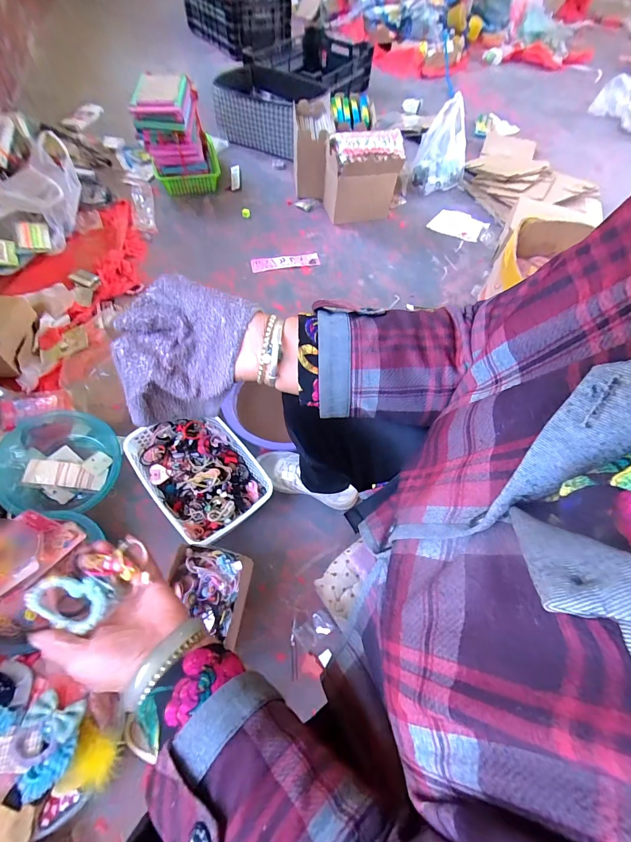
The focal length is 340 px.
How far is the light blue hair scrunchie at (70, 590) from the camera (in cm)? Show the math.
Edges: (24, 603), (109, 603)
True size ≈ 7.6 cm
Apparent size = 109 - 24 = 85 px
Distance from the camera = focal length · true size / apparent size = 340 · 7.6 / 85 = 30.4 cm
